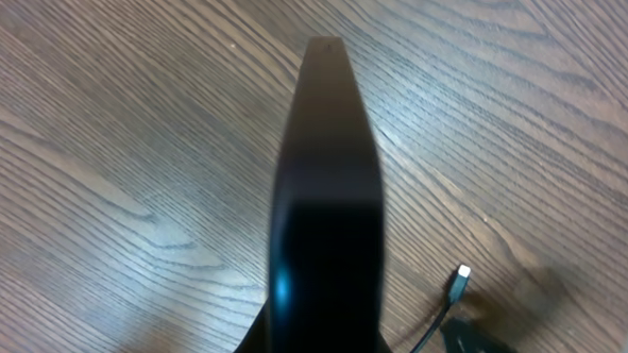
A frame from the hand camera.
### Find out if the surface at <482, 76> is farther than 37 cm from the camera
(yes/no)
No.

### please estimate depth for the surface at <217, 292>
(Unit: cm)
I'd estimate 28.4 cm.

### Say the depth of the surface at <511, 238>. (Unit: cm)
It's roughly 28.0 cm from the lens.

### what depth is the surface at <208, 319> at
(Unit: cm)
Looks like 29.0 cm.

